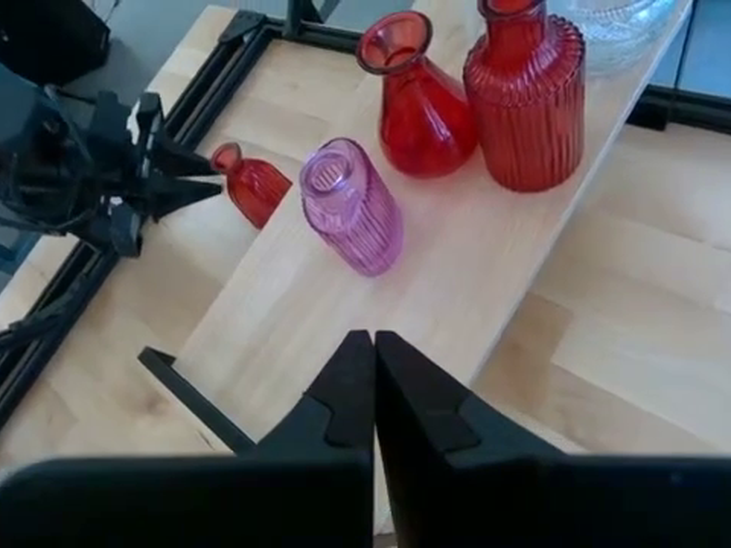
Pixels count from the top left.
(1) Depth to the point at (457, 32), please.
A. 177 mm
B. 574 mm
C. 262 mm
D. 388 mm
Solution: D
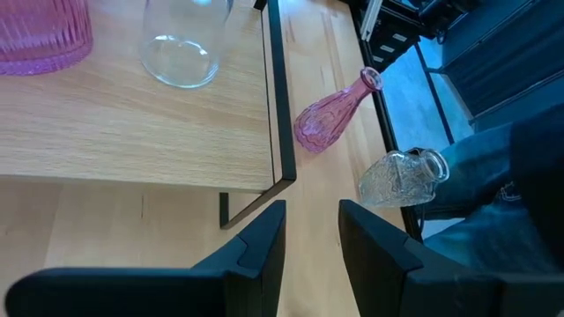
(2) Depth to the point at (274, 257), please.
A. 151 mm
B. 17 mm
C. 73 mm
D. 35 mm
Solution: C
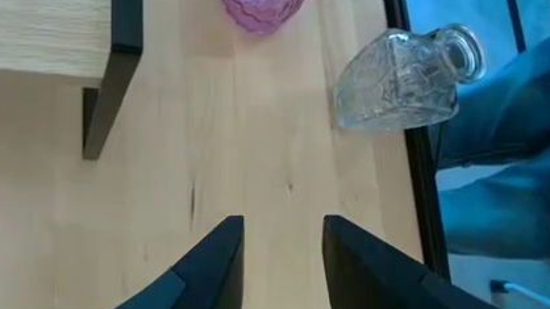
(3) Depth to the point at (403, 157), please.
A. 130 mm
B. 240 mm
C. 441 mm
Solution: C
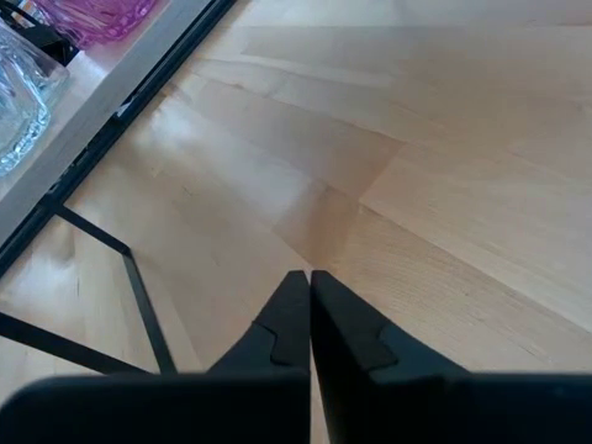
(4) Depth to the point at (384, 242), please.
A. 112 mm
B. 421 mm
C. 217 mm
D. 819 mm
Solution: C
